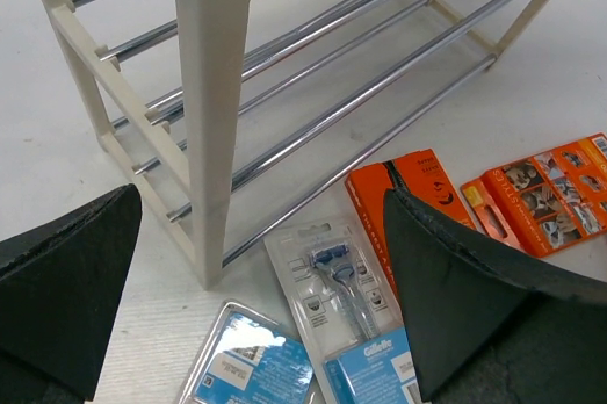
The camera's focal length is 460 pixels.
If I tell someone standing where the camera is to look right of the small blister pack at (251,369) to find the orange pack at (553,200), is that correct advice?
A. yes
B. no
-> A. yes
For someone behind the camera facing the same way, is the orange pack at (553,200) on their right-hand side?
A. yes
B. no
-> A. yes
